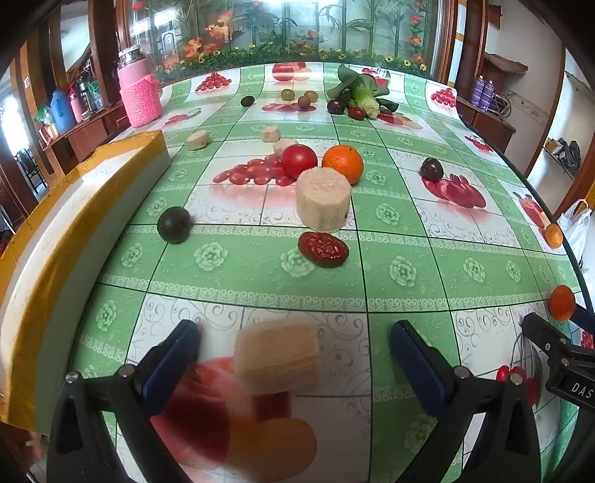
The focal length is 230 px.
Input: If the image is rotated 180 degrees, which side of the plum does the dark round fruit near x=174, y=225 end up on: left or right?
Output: right
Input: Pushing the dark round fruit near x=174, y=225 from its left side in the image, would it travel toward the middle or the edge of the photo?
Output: the middle
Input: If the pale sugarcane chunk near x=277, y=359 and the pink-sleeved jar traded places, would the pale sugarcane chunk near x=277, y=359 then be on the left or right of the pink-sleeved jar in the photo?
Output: left
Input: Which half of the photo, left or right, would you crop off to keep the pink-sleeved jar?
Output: right
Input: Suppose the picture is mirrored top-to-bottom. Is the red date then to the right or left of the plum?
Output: left
